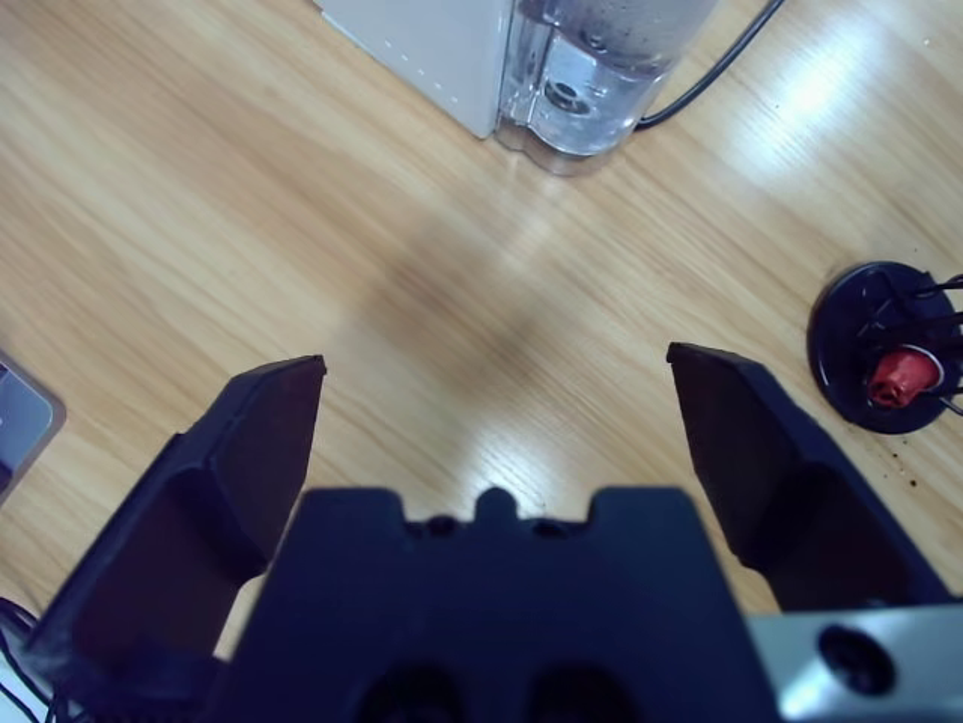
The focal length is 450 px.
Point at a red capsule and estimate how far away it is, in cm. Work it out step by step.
Pixel: (902, 375)
Edge pixels: (886, 356), (915, 398)
Apparent span = sqrt((915 - 886)^2 + (398 - 356)^2) = 51 px
Real span ≈ 2.9 cm
Distance = focal length * real span / apparent span = 450 * 2.9 / 51 = 25.6 cm
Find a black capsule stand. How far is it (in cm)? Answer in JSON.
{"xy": [888, 347], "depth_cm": 25.5}
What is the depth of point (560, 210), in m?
0.274
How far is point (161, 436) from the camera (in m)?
0.247
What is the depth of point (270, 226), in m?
0.258
